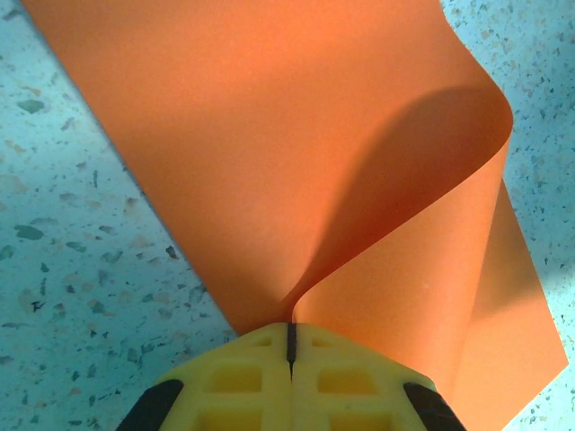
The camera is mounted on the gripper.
distance camera the point at [144, 65]
I need it in mm.
Answer:
78 millimetres
Give me the depth of the point at [156, 332]. I need it in mm.
Answer:
84 millimetres
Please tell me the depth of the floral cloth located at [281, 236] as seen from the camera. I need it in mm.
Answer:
I don't see any floral cloth in this image.
